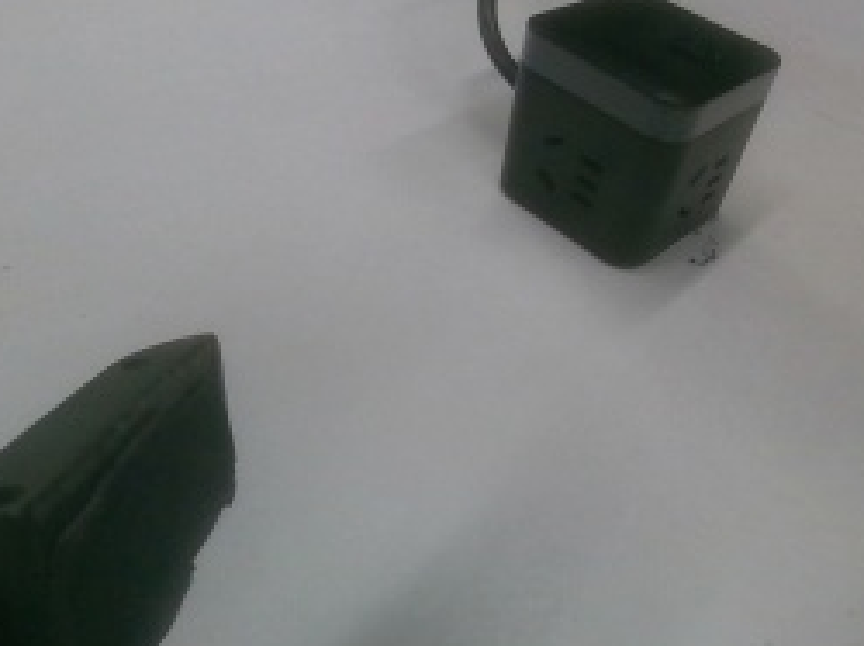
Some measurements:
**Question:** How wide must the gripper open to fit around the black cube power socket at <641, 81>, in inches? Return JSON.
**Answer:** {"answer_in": 2.9}

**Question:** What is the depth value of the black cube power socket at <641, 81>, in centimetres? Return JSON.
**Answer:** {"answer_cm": 19.5}

